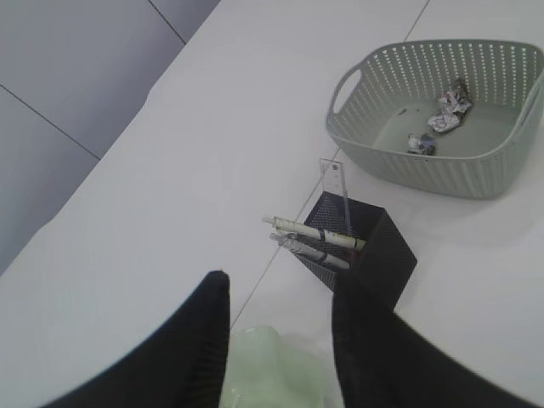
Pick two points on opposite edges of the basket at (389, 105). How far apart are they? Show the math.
Real size ≈ 17.4 cm
Edge pixels: (427, 191), (441, 40)
Size in pixels = √((441 − 427)² + (191 − 40)²) = 152 px
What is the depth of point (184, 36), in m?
1.141
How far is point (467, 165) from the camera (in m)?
0.383
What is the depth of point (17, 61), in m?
0.889
